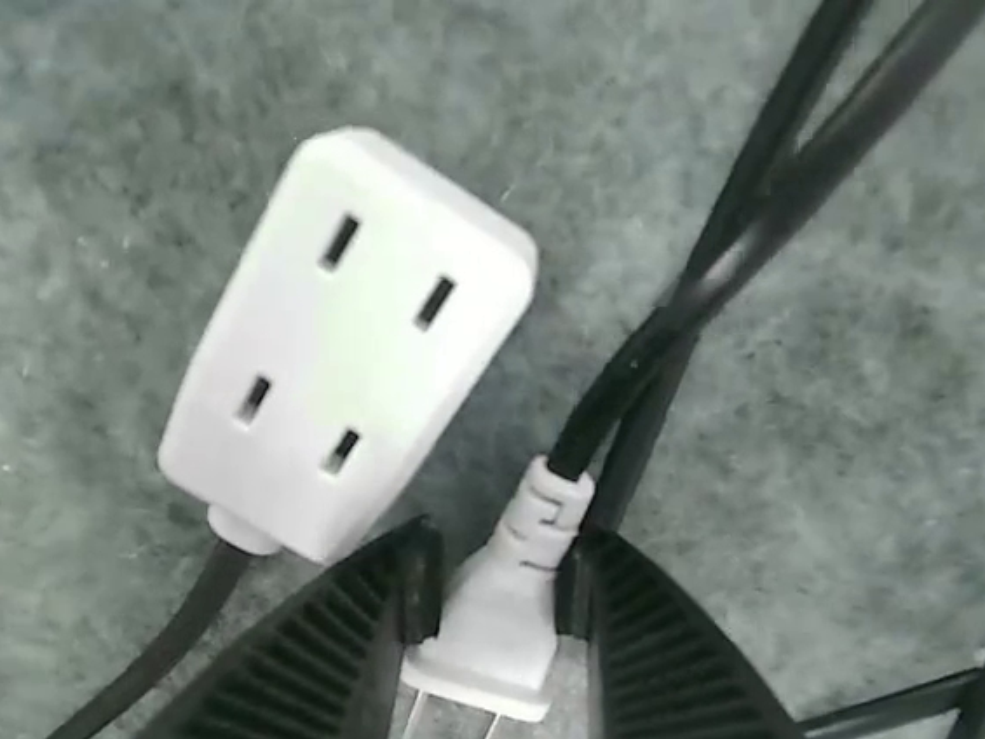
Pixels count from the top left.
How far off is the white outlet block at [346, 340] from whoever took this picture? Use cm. Its depth is about 8.8 centimetres.
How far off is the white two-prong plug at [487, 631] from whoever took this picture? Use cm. Its depth is about 11.3 centimetres.
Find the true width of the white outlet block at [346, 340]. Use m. Around 0.030 metres across.
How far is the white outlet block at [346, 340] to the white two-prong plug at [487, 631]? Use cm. Straight line: 4.9 centimetres.
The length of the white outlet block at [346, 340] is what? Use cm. I'd say 4.9 centimetres.
